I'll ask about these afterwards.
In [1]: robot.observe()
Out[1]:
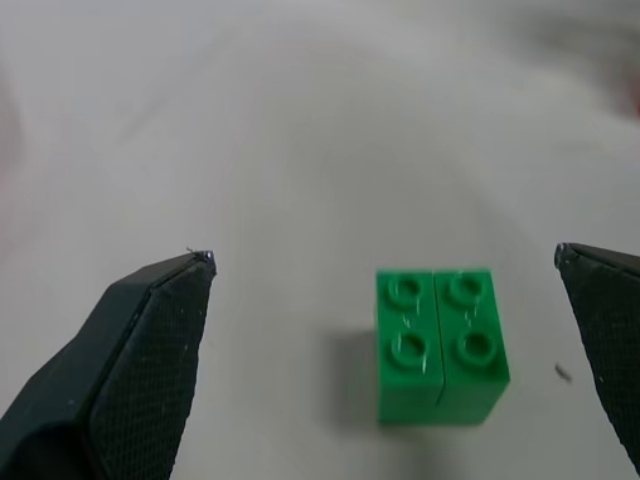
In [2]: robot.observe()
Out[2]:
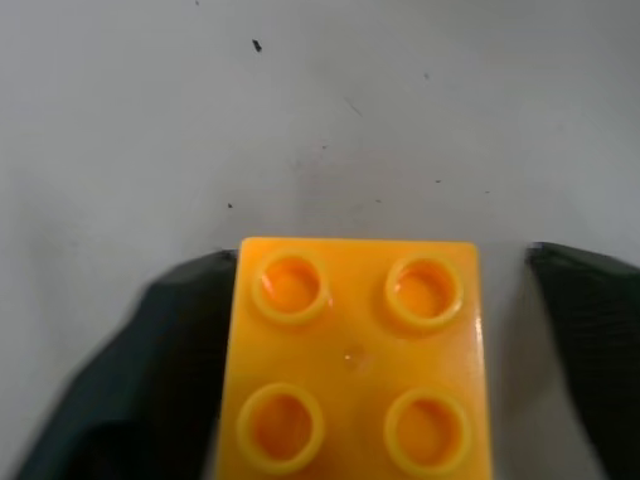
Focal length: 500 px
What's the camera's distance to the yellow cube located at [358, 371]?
6.8 centimeters

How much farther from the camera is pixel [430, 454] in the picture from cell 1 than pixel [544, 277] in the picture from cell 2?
4.9 centimeters

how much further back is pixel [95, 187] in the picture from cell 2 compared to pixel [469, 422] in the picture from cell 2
4.3 centimeters

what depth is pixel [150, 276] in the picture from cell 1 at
8.2 centimeters

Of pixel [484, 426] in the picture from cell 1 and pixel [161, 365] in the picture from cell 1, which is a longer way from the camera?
pixel [484, 426] in the picture from cell 1

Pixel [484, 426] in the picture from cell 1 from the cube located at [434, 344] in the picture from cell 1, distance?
3.7 centimeters

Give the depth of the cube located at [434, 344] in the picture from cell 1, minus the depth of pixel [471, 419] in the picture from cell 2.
6.1 centimeters

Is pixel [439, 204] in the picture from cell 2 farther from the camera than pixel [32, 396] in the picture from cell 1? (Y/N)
Y

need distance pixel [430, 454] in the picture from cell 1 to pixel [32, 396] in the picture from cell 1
11.2 centimeters

